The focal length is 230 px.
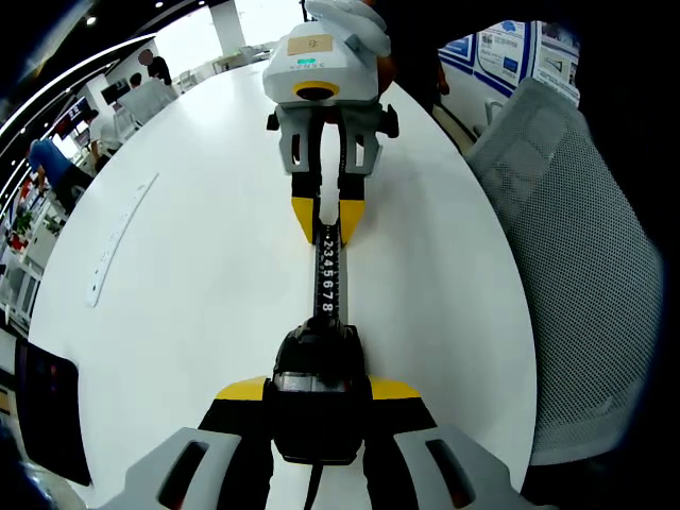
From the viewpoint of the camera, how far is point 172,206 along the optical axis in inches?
11.44

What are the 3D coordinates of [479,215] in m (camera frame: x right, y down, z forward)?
(0.183, -0.067, 0.226)

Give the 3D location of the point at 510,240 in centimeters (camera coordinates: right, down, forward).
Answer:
(22.8, -3.8, 21.6)

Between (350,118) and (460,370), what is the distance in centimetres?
22.7

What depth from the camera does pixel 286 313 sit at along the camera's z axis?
19.2 centimetres

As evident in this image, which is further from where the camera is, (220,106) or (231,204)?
(220,106)

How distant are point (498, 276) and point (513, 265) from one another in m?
0.03

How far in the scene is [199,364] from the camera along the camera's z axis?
174 mm

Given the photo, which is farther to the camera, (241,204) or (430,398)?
(241,204)

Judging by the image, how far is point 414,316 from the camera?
0.18 meters

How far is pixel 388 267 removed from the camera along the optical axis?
0.20 metres

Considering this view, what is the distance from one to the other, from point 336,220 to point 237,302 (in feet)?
0.42

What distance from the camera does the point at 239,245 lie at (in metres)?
0.23

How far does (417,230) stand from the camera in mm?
221

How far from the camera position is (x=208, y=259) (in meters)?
0.23

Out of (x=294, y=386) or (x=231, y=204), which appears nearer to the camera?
(x=294, y=386)

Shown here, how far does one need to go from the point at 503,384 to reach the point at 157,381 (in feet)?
1.11

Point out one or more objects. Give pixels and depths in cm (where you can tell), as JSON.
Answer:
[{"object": "black tape measure case", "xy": [319, 391], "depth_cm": 8.3}, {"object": "grey mesh chair", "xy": [578, 256]}]
